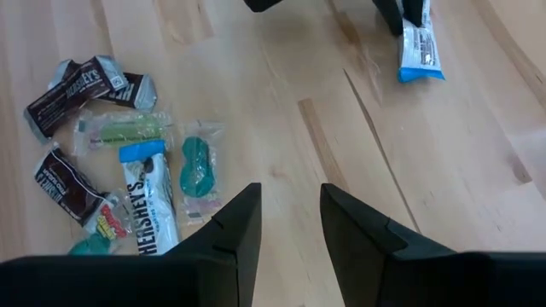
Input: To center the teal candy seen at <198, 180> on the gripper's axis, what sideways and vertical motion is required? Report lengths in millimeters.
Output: Go 62 mm to the left and 31 mm down.
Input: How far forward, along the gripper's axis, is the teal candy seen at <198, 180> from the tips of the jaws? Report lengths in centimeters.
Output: 7.9 cm.
